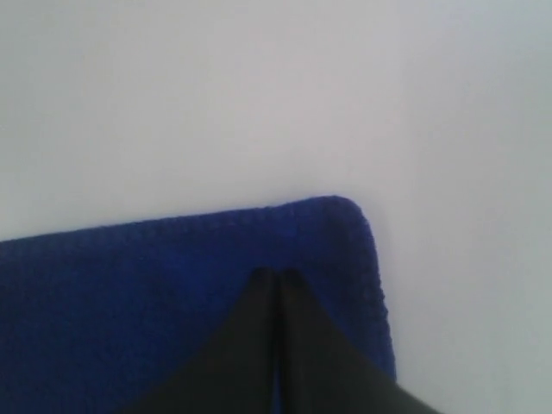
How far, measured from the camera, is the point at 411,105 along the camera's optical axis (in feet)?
0.435

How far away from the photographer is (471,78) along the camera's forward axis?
0.134 m

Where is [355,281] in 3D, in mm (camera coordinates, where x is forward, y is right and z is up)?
(125, 24, -27)

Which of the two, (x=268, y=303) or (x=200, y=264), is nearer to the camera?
(x=268, y=303)

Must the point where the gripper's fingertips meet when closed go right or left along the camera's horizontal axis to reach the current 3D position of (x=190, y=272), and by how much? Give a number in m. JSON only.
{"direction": "left", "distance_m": 0.024}

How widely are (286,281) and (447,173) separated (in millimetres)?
62

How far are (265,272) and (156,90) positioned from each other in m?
0.065

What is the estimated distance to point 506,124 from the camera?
0.436 ft

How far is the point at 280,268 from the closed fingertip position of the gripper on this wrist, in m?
0.010

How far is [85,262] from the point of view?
0.126 meters

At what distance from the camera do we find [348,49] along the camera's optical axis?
13.3 cm

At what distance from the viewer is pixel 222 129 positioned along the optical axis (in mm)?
131

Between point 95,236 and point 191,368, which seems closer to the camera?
point 191,368

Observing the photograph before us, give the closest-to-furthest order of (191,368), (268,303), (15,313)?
(191,368), (268,303), (15,313)

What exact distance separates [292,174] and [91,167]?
0.061 metres

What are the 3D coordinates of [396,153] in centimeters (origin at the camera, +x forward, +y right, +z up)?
(13.1, 3.7, 1.1)

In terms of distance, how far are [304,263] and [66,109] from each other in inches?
3.36

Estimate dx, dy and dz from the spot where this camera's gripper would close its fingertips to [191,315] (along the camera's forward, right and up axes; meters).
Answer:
(0.004, -0.024, -0.005)

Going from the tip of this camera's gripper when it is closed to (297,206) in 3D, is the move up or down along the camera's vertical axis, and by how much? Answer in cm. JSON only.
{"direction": "up", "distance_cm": 2.7}

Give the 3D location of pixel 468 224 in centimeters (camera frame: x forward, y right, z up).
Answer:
(13.0, 5.9, -1.1)

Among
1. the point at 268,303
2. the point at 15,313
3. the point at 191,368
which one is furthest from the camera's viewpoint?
the point at 15,313

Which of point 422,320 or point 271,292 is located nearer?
point 271,292

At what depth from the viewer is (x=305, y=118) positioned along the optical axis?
13.2 cm

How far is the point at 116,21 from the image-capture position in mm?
132

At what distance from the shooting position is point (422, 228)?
130mm

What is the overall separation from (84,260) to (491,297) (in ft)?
0.398

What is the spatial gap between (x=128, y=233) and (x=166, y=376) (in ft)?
0.140
